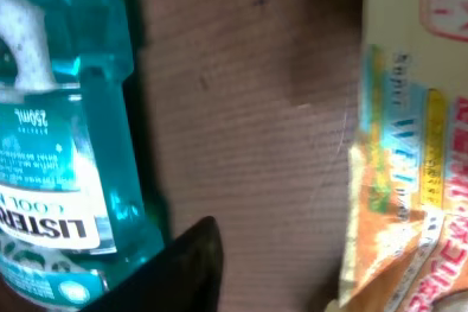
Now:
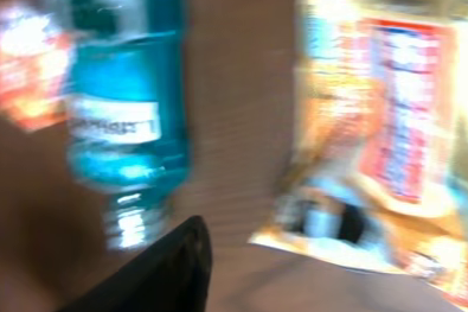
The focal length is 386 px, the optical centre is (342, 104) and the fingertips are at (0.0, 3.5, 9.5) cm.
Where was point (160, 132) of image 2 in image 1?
[99, 235]
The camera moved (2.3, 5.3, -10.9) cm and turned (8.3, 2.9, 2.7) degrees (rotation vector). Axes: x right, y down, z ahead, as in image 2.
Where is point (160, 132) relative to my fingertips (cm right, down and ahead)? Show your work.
Same point in image 1: (99, 235)
Lens distortion: small
Without the rotation = (99, 235) rotated by (-8.3, -2.9, -2.7) degrees = (62, 321)
Disparity in y = 321 − 132 = 189 px
Pixels from centre = 321 − 104 = 217 px
Depth = (focal length × move down − pixels from centre × move ahead) ÷ disparity = (386 × 5.3 − 217 × (-10.9)) ÷ 189 = (2045.8 − (-2365.3)) ÷ 189 = 4411.1 ÷ 189 = 23.3 cm
Right of the camera = (x − centre x) × depth ÷ focal length = (160 − 342) × 23.3 ÷ 386 = -11.0 cm
Down from the camera = (y − centre y) × depth ÷ focal length = (132 − 104) × 23.3 ÷ 386 = 1.7 cm
From the fingertips = (right, down, depth) − fingertips = (-11.0, 1.7, 23.3) − (0.0, 3.5, 9.5) = (-11.0, -1.8, 13.8) cm
Between the fingers? no
